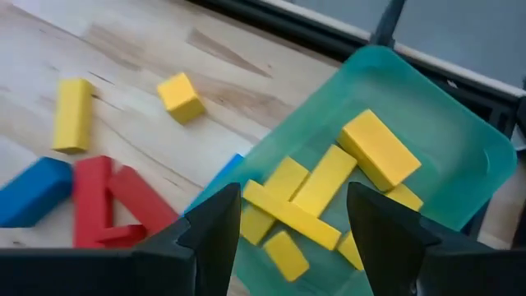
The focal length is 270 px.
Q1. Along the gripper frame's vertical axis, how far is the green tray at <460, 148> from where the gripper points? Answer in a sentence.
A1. For the arm to point straight at the green tray at <460, 148>, its up/down shift in the gripper's frame is 2.1 centimeters down.

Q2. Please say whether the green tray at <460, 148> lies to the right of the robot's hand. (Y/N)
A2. Y.

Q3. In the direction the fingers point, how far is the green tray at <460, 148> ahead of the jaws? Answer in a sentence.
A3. Only counting the approach direction, the green tray at <460, 148> is forward of the fingertip plane by 11.2 centimeters.

